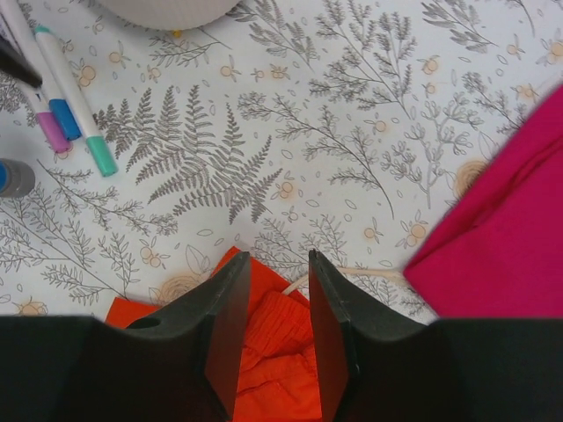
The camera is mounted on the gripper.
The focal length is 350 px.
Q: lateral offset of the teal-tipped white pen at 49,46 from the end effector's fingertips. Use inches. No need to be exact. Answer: Something like 7 inches to the left.
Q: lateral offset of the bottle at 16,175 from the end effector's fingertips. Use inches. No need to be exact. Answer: Something like 8 inches to the left.
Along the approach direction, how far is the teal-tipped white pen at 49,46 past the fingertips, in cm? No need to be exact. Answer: 19 centimetres forward.
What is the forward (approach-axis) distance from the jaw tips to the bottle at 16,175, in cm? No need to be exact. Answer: I'd say 10 centimetres.
